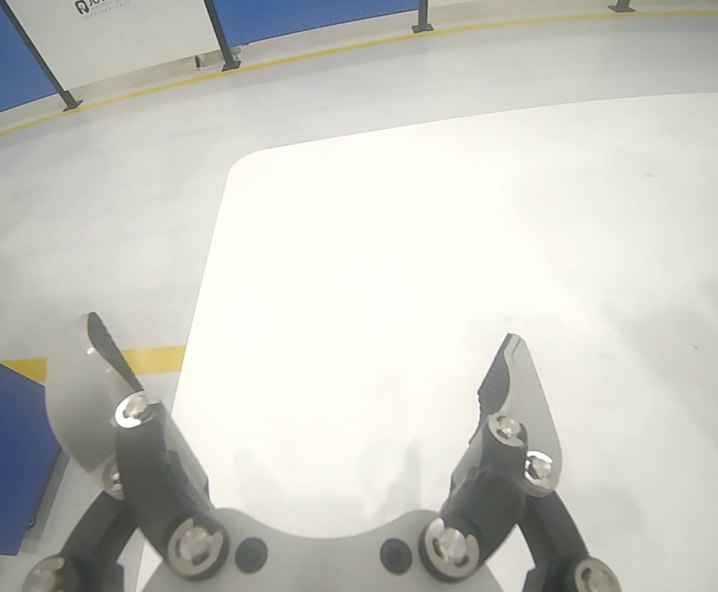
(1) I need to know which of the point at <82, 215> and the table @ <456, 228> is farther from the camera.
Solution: point at <82, 215>
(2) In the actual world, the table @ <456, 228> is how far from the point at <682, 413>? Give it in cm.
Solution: 25
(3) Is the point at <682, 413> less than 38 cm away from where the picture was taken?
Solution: Yes
